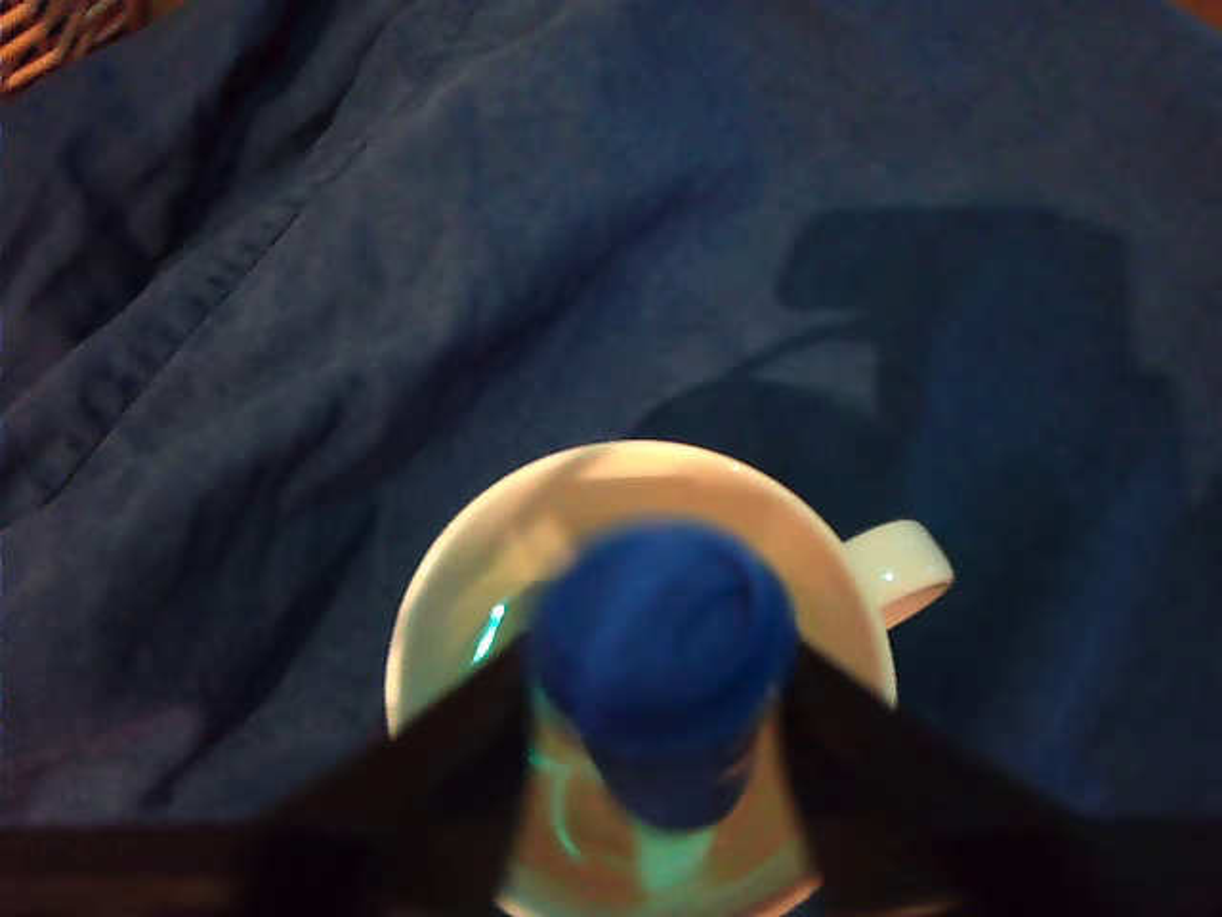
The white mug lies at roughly 13.1 cm from the camera.
